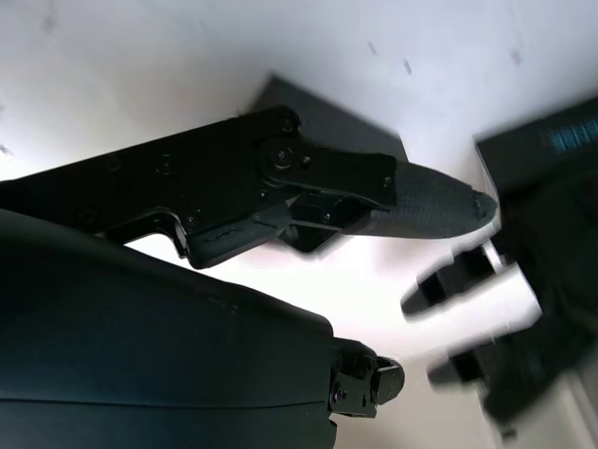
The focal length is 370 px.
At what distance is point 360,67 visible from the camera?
0.175 metres

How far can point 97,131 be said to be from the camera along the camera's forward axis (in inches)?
7.50

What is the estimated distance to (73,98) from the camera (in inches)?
6.77

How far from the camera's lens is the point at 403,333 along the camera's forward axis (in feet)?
2.179

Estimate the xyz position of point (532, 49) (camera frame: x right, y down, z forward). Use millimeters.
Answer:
(113, -85, 177)

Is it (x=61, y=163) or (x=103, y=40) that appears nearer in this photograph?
(x=103, y=40)

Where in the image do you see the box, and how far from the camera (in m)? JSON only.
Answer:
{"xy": [327, 124], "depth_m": 0.185}

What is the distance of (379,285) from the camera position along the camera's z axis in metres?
0.434

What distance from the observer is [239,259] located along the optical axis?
33.6 centimetres

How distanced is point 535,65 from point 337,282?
0.280 m

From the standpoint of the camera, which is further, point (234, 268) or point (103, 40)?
point (234, 268)

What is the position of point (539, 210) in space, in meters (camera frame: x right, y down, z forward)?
(0.133, -0.008, 0.201)

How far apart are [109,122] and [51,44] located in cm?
4.3

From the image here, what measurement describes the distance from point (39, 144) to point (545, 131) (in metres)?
0.274

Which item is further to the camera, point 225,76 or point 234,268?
point 234,268

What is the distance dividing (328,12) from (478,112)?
0.109m

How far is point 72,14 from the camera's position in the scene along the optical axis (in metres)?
0.141

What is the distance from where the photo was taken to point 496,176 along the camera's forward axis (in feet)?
0.691
